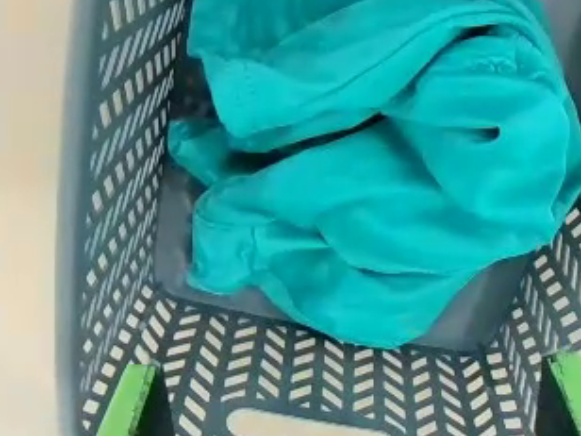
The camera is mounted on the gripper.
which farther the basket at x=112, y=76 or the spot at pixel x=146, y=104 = spot at pixel x=146, y=104
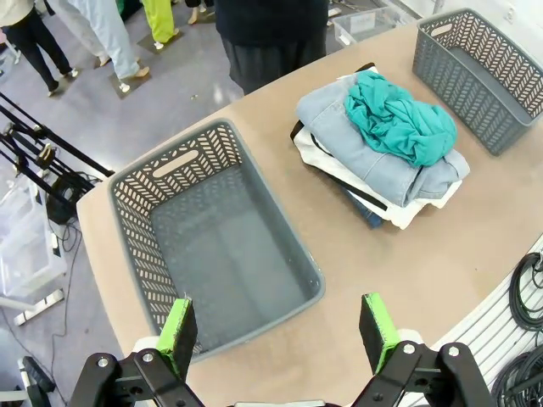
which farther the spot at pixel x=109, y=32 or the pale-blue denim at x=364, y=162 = spot at pixel x=109, y=32
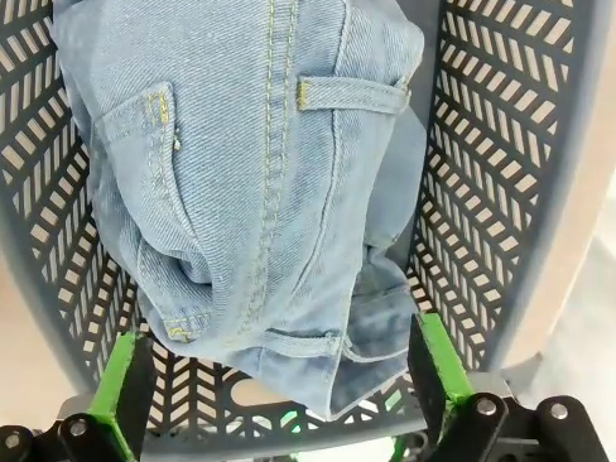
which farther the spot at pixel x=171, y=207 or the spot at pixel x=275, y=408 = spot at pixel x=275, y=408
